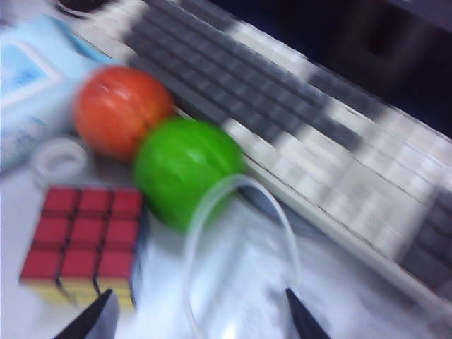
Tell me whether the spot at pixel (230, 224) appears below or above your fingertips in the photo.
The spot at pixel (230, 224) appears above the fingertips in the photo.
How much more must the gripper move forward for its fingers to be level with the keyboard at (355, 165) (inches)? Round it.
Approx. 7 inches.
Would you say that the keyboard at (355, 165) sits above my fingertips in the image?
Yes.
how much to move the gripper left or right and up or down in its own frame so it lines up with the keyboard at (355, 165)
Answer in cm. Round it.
It's 11 centimetres to the right and 5 centimetres down.
